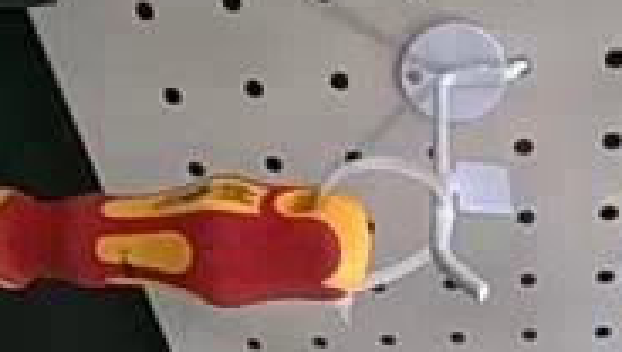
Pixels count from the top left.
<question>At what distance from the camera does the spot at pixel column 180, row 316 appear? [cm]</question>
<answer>31.2</answer>
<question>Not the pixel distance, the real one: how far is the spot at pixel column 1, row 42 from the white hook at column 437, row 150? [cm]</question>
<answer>16.8</answer>
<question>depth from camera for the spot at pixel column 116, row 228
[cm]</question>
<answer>18.4</answer>
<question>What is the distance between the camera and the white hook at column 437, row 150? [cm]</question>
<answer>19.2</answer>
